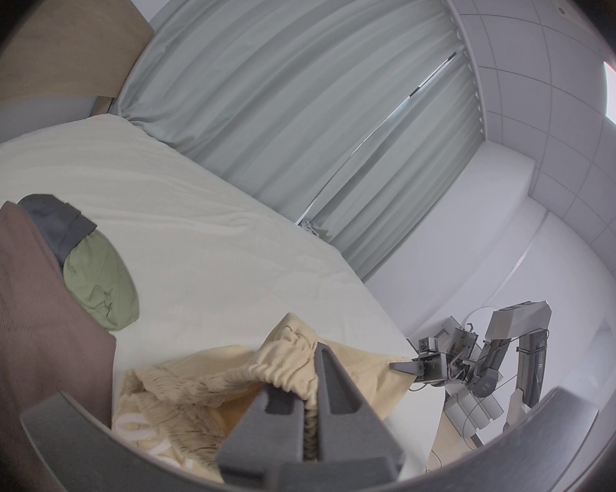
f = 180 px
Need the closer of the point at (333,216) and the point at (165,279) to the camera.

Closer: the point at (165,279)

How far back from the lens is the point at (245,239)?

Depth: 0.60 m.

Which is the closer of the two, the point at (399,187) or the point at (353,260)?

The point at (399,187), I think.

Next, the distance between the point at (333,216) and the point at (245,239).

1.01 m or so.

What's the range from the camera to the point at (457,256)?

Around 1.77 m.

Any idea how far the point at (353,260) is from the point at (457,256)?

1.29 m or so.

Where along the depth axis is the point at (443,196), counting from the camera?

Approximately 1.91 m.

